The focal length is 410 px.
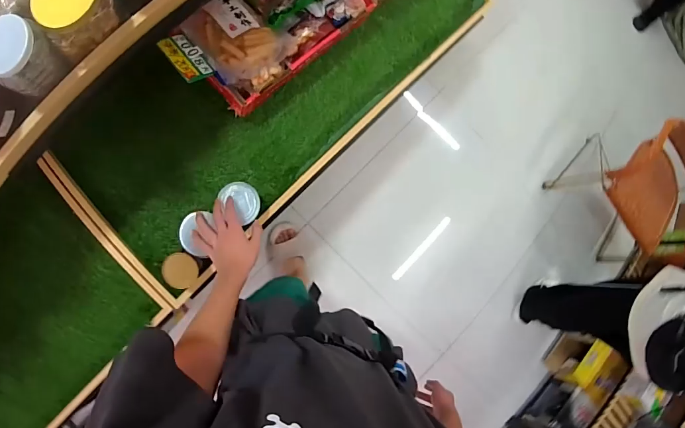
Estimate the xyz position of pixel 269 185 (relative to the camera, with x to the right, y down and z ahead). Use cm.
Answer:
(-16.6, -6.5, 91.5)

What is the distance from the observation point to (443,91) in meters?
1.790

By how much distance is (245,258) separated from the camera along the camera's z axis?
0.678 meters

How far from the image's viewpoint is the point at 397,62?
40.14 inches

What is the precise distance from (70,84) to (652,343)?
1.451 metres

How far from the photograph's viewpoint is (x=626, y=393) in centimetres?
138.7

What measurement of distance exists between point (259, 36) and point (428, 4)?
0.549m

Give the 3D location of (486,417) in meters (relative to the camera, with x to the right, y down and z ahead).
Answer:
(0.726, 1.049, 1.805)

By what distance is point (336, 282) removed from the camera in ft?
5.211

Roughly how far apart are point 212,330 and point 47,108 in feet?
1.210

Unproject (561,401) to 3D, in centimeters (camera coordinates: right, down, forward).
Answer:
(103.7, 92.2, 159.6)

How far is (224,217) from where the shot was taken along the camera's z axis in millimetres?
732

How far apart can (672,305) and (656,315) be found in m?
0.058

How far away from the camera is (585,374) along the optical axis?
1.543 meters

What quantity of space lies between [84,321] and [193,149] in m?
0.488

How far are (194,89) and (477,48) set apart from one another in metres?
1.516

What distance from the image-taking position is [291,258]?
1.550 m

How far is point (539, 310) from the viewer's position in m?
1.693
